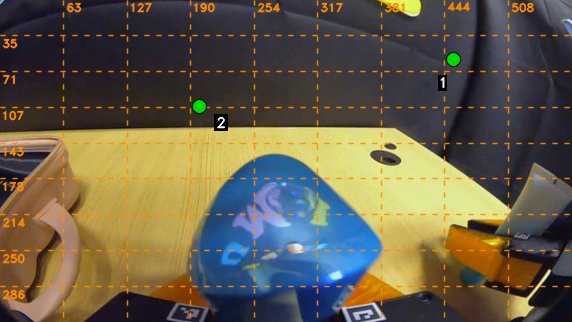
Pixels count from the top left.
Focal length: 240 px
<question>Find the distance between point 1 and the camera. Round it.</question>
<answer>43 centimetres</answer>
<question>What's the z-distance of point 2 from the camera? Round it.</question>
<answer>36 centimetres</answer>
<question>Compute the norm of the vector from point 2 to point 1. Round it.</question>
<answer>62 centimetres</answer>
